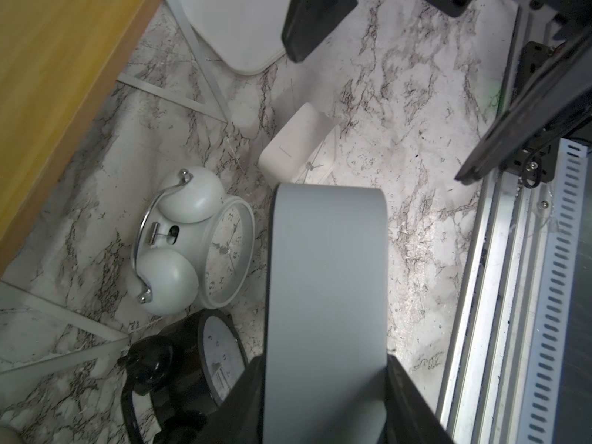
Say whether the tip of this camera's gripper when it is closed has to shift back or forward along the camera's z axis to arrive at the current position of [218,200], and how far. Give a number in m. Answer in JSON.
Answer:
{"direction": "forward", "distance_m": 0.108}

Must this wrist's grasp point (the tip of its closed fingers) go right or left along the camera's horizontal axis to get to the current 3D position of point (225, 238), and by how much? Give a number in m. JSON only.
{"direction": "left", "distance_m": 0.076}

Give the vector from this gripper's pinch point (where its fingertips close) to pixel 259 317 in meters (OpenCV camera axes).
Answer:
(-0.051, 0.053, 0.200)

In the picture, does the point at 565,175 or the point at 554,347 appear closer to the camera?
the point at 554,347

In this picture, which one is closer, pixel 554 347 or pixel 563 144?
pixel 554 347

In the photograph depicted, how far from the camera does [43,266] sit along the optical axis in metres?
0.312

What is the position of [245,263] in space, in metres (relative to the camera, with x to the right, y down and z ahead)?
(-0.055, 0.045, 0.289)

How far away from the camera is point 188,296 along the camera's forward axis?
0.626ft

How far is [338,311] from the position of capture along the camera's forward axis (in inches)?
3.01

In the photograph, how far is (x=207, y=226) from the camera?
202 millimetres

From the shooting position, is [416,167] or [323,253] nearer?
[323,253]

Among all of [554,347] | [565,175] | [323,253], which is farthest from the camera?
[565,175]

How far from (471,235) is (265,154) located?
27.0cm

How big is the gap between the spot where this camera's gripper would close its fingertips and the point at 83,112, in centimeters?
20.2

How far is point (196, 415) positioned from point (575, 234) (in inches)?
18.38

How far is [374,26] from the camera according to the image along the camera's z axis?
36.4 cm

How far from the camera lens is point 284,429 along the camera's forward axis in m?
0.071

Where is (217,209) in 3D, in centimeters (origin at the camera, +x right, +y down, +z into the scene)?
(-6.1, -0.9, 20.4)

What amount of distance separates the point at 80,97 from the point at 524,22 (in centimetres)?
55.6

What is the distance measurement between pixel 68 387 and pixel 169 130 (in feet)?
0.961

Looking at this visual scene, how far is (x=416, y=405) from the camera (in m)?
0.063

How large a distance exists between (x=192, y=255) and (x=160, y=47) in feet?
1.047

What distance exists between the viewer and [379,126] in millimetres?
332

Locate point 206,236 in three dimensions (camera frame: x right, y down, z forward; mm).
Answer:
(-69, 11, 201)

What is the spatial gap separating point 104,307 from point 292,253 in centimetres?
31.9

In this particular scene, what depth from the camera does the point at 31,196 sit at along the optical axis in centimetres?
16.3

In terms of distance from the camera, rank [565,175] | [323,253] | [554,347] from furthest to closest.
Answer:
1. [565,175]
2. [554,347]
3. [323,253]
